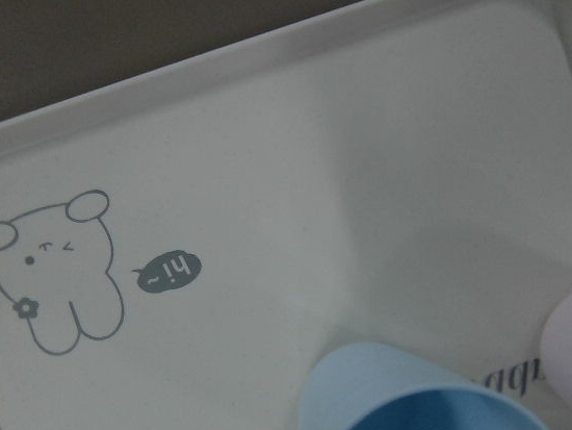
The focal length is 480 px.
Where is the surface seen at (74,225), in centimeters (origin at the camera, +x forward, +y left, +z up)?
(20.6, 9.1, -0.4)

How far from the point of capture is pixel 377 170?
213 mm

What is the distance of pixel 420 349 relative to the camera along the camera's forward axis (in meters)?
0.215

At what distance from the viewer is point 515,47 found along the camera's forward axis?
0.704 ft

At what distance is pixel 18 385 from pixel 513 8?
0.271 meters

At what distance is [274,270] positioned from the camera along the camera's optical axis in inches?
8.31

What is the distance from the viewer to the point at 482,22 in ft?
0.701

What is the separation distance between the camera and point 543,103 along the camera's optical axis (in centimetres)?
21.6

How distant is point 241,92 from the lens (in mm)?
209

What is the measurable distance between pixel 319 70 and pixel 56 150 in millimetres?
118

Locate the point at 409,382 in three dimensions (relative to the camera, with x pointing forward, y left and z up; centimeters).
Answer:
(18.5, -4.7, -6.4)

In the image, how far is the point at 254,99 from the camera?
210mm

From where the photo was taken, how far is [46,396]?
20.7cm

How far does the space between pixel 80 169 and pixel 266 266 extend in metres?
0.090

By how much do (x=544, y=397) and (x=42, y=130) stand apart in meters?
0.248

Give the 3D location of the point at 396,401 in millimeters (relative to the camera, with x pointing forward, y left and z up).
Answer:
(218, -50, -84)

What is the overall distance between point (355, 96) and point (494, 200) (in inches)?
3.01

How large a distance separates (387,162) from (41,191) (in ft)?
0.493
